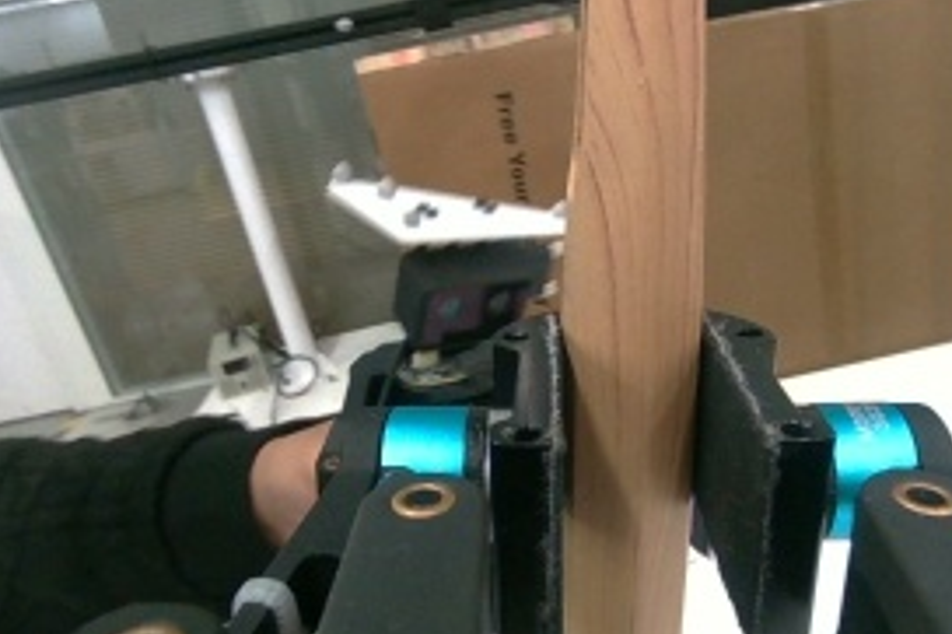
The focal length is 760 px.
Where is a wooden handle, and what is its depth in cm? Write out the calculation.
Location: (635, 239)
Opposite edges: (567, 349), (697, 350)
Size in pixels = sqrt((697 - 567)**2 + (350 - 349)**2) = 130 px
Physical size ~ 1.7 cm
Depth = focal length * physical size / size in pixels = 760 * 1.7 / 130 = 9.9 cm
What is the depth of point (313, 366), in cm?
232.0
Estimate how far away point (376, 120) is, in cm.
175.3
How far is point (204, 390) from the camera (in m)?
2.56
